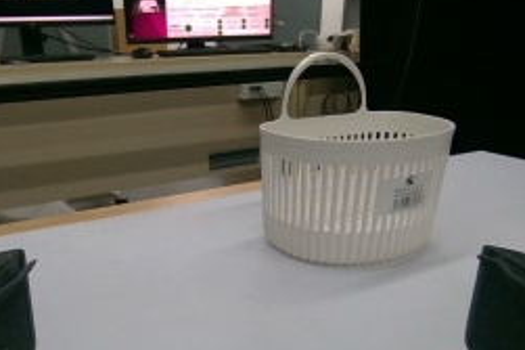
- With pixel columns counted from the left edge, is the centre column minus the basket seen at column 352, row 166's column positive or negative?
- negative
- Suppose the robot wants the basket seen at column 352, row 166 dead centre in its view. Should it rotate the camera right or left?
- right
